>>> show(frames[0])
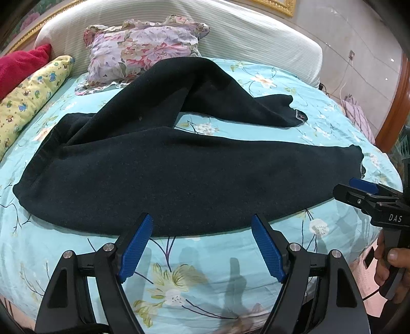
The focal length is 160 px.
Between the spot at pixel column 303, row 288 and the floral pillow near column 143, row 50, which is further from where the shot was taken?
I think the floral pillow near column 143, row 50.
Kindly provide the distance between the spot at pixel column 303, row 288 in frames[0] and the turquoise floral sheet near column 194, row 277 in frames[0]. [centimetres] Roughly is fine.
Roughly 11 cm in a straight line.
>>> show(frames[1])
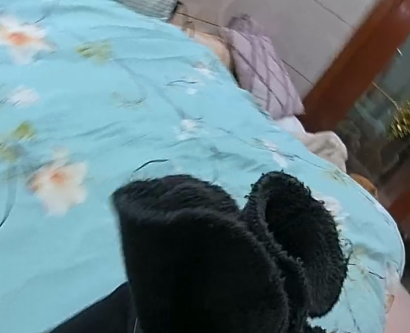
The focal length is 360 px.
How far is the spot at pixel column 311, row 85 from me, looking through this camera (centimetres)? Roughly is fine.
It's roughly 208 cm from the lens.
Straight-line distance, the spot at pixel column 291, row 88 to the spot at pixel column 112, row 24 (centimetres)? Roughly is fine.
Looks like 126 cm.
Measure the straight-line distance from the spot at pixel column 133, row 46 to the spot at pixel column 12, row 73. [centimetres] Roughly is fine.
About 24 cm, straight-line.
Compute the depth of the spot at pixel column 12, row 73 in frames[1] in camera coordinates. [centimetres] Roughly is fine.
Around 34 cm.
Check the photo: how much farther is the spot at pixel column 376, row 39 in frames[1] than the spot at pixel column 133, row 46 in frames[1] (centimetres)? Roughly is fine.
About 133 cm further away.
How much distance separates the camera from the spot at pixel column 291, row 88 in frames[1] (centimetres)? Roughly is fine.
Looks like 167 cm.
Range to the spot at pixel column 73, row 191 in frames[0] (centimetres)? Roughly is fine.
Close to 15 cm.
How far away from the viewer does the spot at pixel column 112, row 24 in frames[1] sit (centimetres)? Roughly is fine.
Looks like 55 cm.
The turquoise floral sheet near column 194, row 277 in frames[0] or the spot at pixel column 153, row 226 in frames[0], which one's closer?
The turquoise floral sheet near column 194, row 277 in frames[0] is closer.
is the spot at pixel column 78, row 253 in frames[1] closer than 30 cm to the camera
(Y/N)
Y
